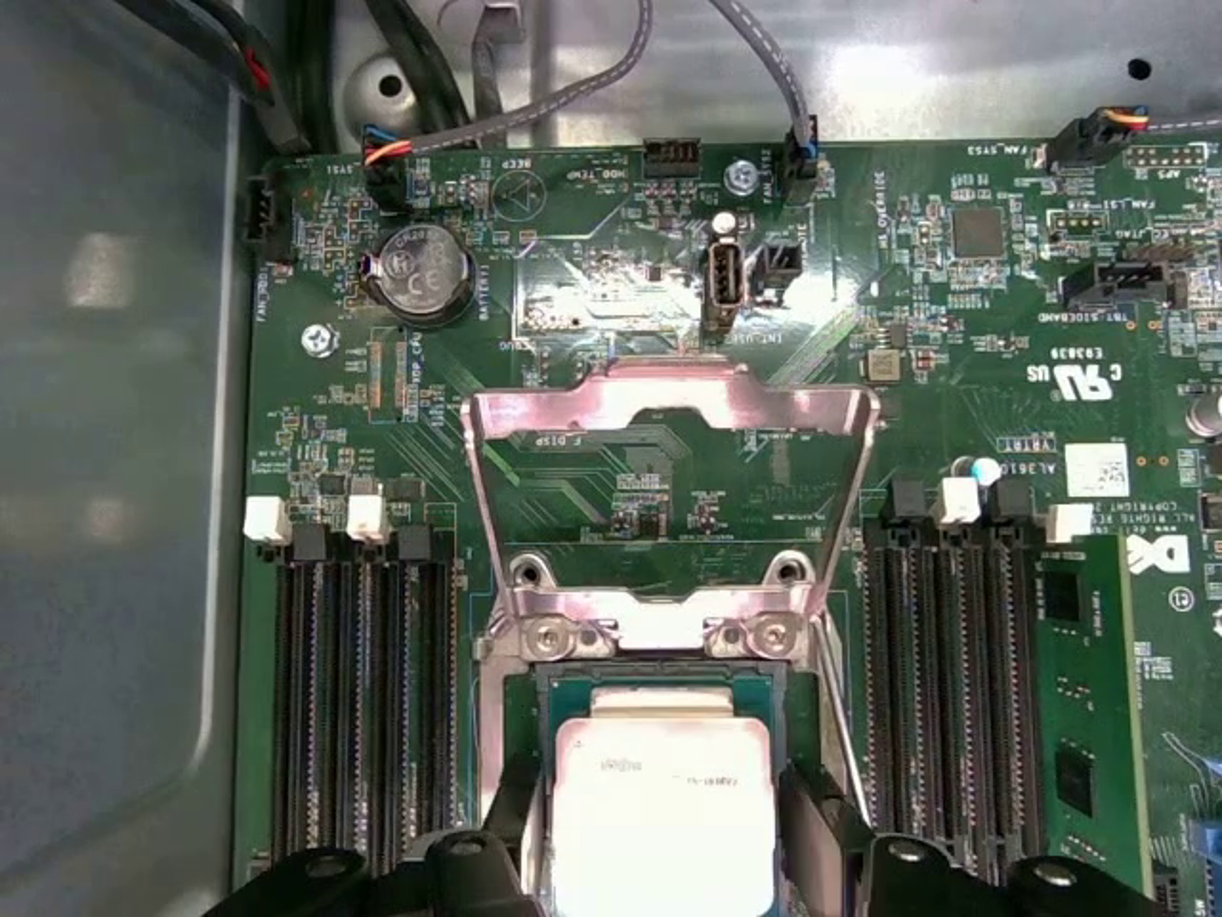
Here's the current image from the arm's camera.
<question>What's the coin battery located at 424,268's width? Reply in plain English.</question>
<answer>The breadth of the coin battery located at 424,268 is about 0.02m.</answer>
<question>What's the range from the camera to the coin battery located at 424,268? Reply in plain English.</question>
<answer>The distance from the camera to the coin battery located at 424,268 is 0.16m.</answer>
